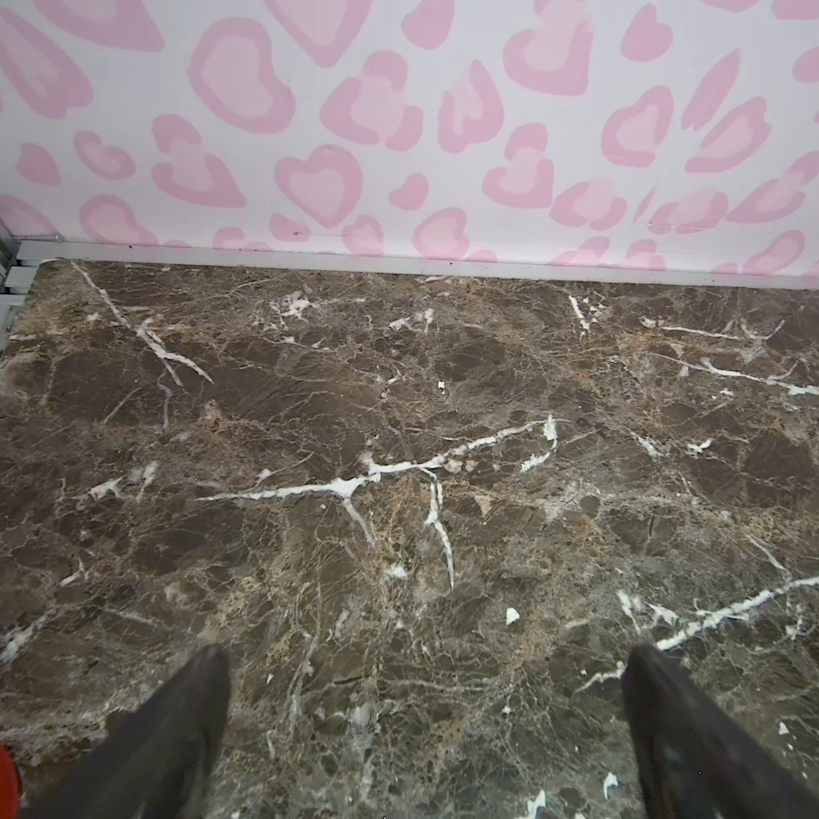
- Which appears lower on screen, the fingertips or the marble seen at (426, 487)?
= the fingertips
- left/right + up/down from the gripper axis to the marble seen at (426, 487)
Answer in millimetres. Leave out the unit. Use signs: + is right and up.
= (-1, -117)
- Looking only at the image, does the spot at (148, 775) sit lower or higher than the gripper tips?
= lower
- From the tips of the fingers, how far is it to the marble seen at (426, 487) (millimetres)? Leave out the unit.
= 250
